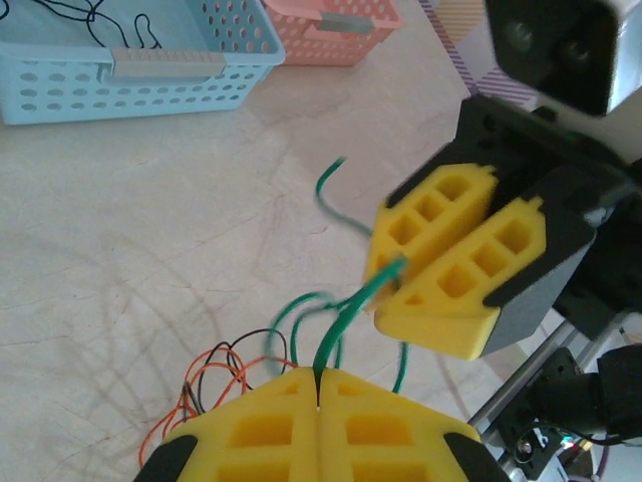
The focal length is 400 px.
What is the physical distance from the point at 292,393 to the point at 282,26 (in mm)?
372

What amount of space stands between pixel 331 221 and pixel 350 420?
1.101 feet

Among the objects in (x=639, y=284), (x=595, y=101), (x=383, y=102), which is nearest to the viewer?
(x=595, y=101)

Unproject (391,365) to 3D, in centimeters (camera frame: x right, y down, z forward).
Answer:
(7.3, 11.6, 37.3)

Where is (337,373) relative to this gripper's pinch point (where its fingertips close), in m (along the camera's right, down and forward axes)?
(0.004, -0.006, -0.005)

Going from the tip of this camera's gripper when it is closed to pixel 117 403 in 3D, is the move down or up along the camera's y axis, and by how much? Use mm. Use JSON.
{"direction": "down", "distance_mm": 66}

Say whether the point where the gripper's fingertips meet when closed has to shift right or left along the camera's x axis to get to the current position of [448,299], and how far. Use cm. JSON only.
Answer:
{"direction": "right", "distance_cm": 4.1}

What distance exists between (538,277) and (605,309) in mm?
53

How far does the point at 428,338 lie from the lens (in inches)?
5.25

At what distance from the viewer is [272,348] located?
0.315 m

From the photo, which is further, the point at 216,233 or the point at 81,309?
the point at 216,233

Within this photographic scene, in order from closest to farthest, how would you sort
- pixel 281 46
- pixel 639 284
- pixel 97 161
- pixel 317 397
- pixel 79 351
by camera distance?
1. pixel 317 397
2. pixel 639 284
3. pixel 79 351
4. pixel 97 161
5. pixel 281 46

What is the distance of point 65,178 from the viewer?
27.9 cm

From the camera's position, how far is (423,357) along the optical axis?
399 millimetres

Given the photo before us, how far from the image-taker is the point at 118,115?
1.020ft

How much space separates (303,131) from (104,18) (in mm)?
206

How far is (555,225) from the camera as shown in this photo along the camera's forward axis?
0.120 metres

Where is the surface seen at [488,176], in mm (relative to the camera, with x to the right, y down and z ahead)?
(61, -23, 139)

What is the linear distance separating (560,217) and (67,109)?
30.7cm

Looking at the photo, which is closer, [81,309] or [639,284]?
[639,284]

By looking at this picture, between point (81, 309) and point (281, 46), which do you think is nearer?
point (81, 309)

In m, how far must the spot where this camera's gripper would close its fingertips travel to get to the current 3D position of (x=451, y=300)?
0.055

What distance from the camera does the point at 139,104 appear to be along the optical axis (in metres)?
0.307

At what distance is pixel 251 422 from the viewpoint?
0.072 metres

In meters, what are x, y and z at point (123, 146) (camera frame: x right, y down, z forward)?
(-0.152, -0.077, 0.311)

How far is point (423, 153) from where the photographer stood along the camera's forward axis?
0.541 m

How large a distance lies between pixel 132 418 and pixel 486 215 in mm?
238
